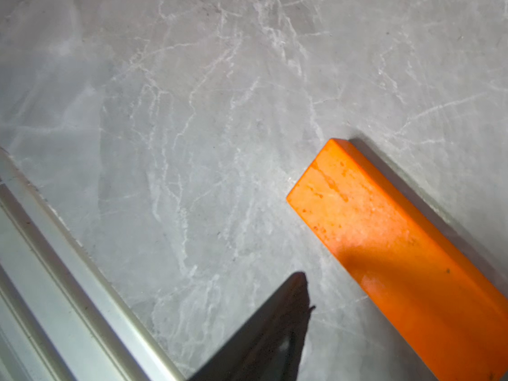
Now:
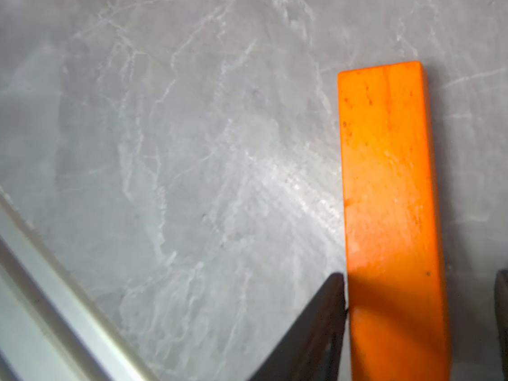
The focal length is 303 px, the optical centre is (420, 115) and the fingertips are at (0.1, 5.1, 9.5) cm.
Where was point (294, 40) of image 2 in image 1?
[291, 77]
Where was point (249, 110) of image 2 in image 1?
[255, 140]
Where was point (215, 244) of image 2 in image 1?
[228, 258]
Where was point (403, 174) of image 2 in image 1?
[379, 196]
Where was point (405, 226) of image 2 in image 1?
[384, 242]
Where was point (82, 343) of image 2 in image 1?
[123, 344]
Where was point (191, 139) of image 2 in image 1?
[207, 166]
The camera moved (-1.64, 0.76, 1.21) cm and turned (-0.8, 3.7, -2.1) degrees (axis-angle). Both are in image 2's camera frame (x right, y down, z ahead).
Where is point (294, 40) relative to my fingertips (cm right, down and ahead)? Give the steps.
Same point in image 1: (291, 77)
Lens distortion: small, but non-square pixels can throw off triangulation
Estimated depth ~ 12.1 cm
Right of the camera ~ -5.0 cm
Down from the camera ~ -2.8 cm
Offset = (right, down, depth) - fingertips = (-5.0, -2.8, 12.1) - (0.1, 5.1, 9.5) = (-5.1, -7.9, 2.6) cm
Between the fingers? no
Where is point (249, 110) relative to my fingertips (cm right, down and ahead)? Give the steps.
Same point in image 1: (255, 140)
Lens distortion: small
Without the rotation = (255, 140) rotated by (0.8, -3.7, 2.1) degrees = (228, 130)
Parallax in x = 228 - 249 = -21 px
Pixels from centre = 228 - 420 = -192 px
Depth = (focal length * move right - pixels from centre * move ahead) / parallax = (303 * (-1.64) - (-192) * 1.21) / (-21) = (-496.92 - (-232.32)) / (-21) = -264.6 / (-21) = 12.6 cm
Right of the camera = (x - centre x) * depth / focal length = (249 - 420) * 12.6 / 303 = -7.1 cm
Down from the camera = (y - centre y) * depth / focal length = (110 - 115) * 12.6 / 303 = -0.2 cm
Offset = (right, down, depth) - fingertips = (-7.1, -0.2, 12.6) - (0.1, 5.1, 9.5) = (-7.2, -5.3, 3.1) cm
Between the fingers? no
